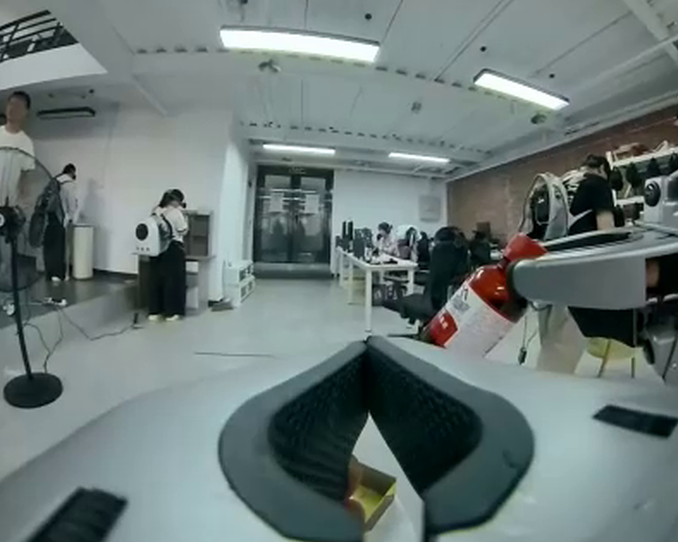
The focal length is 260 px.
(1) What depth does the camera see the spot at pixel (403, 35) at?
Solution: Around 1.68 meters
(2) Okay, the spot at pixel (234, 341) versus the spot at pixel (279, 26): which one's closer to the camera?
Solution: The spot at pixel (279, 26)
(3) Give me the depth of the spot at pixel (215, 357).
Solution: Around 2.31 meters
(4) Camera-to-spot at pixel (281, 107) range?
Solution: Around 3.32 meters
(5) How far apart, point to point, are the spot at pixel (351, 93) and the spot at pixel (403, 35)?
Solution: Around 1.26 meters
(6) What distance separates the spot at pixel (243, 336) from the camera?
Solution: Around 2.83 meters
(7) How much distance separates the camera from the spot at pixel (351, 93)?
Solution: Around 2.85 meters
